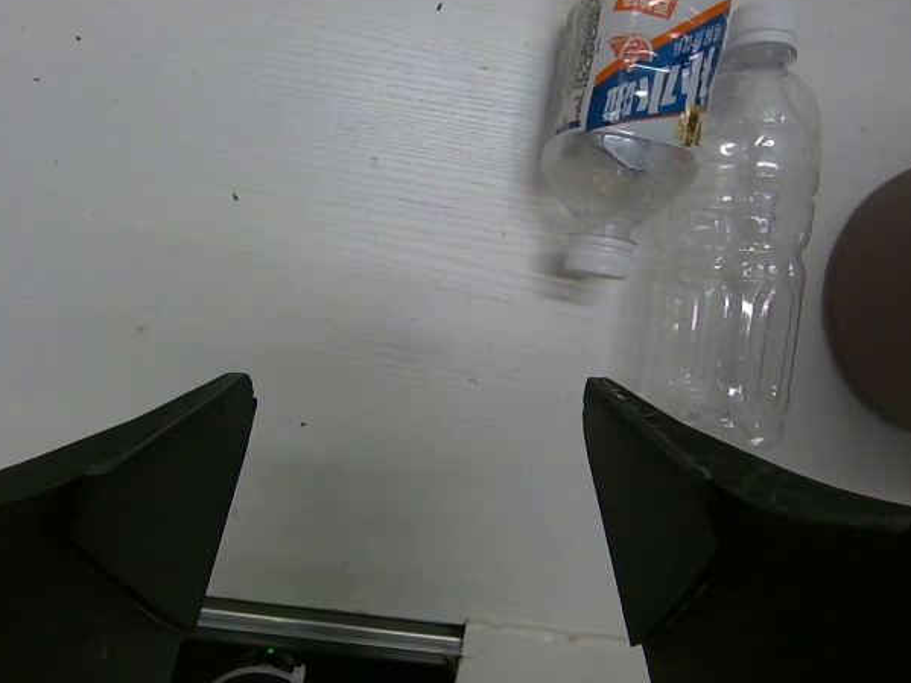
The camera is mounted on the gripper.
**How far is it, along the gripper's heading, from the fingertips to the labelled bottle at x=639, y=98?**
150 millimetres

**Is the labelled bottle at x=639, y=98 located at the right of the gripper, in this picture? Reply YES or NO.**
YES

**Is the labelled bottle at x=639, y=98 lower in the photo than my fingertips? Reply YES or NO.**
NO

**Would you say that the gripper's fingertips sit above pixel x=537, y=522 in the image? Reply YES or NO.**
YES

